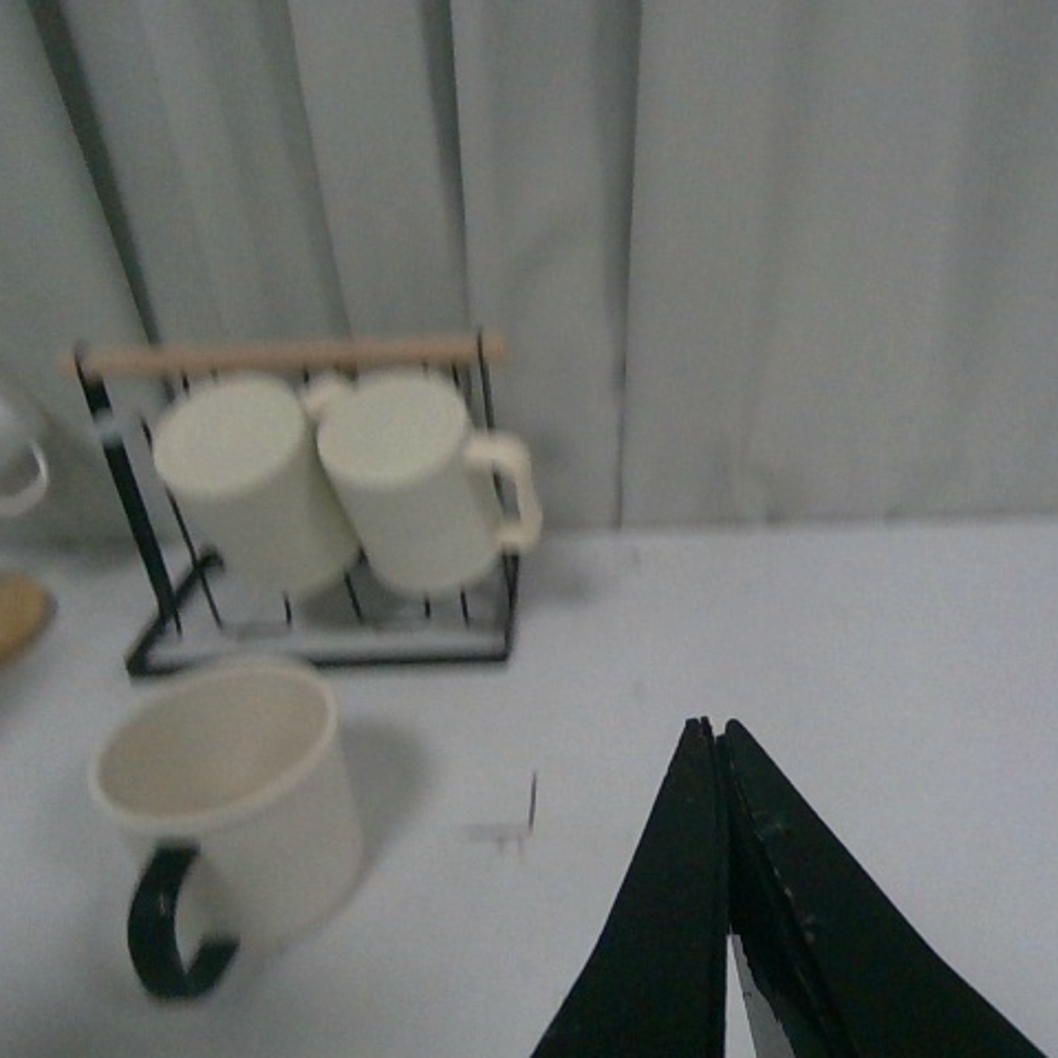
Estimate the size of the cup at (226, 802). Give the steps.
Real size ≈ 11.9 cm
Edge pixels: (196, 673), (261, 950)
Apparent size = sqrt((261 - 196)^2 + (950 - 673)^2) = 285 px
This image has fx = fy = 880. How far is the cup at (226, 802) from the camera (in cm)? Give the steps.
Distance = focal length * real size / apparent size = 880 * 11.9 / 285 = 36.7 cm
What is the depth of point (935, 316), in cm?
54.7
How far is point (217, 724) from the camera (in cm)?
39.4
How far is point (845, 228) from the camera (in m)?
0.513
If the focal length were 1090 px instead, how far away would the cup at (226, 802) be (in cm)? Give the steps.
Distance = focal length * real size / apparent size = 1090 * 11.9 / 285 = 45.5 cm
